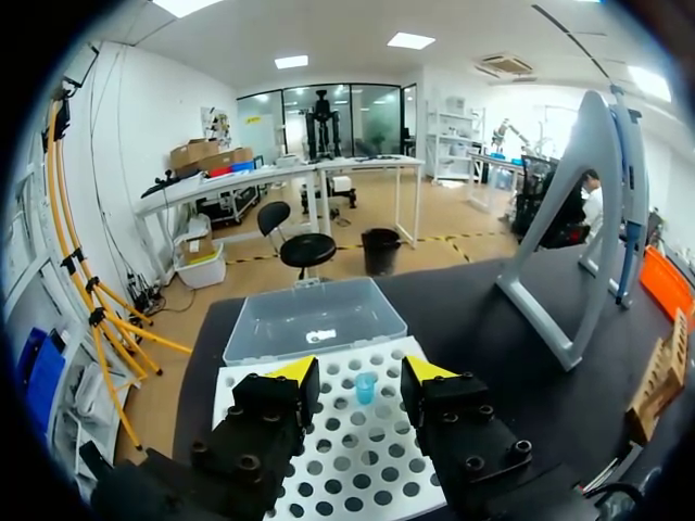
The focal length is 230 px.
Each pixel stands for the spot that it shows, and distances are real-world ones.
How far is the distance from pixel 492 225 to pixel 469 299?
2.625 metres

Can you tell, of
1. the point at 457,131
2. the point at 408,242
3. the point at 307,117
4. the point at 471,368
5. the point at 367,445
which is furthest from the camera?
the point at 457,131

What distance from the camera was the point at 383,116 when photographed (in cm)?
465.5

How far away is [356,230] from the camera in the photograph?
2.292 metres

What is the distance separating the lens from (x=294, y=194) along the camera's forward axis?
3571mm

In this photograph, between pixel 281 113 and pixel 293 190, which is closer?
pixel 293 190

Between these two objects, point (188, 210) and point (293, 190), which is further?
point (293, 190)

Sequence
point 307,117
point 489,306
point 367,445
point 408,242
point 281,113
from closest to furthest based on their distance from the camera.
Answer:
point 367,445
point 489,306
point 408,242
point 307,117
point 281,113

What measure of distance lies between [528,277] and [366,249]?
1.262 meters

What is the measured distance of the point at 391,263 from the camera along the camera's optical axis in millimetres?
1569

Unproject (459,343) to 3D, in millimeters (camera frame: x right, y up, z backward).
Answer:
(102, -72, -210)

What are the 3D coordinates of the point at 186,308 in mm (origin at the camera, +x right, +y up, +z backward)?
(-1275, -272, -1342)

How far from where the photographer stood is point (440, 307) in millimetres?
255

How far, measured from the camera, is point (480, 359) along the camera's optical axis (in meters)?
0.191

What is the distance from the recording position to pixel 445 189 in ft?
11.915

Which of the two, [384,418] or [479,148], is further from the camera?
[479,148]

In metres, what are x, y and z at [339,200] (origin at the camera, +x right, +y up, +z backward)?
(-0.275, 1.018, -3.160)

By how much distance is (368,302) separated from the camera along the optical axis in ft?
0.779

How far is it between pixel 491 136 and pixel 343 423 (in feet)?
17.919

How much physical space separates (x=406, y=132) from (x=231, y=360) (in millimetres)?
6105

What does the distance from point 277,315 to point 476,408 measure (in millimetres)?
207

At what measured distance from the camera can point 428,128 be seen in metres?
3.740

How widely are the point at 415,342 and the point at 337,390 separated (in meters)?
0.058
